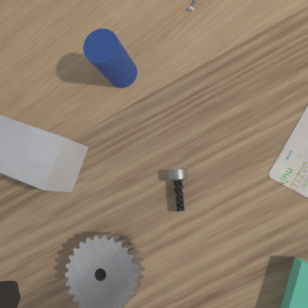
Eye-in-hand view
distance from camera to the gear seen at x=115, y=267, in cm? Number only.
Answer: 22.9
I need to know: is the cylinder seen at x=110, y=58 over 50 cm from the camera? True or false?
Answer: false
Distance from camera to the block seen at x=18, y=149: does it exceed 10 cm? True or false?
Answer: true
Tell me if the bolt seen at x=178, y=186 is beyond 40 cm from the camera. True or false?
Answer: false
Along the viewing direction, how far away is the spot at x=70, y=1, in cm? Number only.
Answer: 29.7
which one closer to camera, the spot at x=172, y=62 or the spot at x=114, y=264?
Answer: spot at x=114, y=264
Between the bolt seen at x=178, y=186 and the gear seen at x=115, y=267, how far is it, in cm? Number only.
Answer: 7.3
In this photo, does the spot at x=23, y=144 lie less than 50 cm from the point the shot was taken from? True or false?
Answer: true
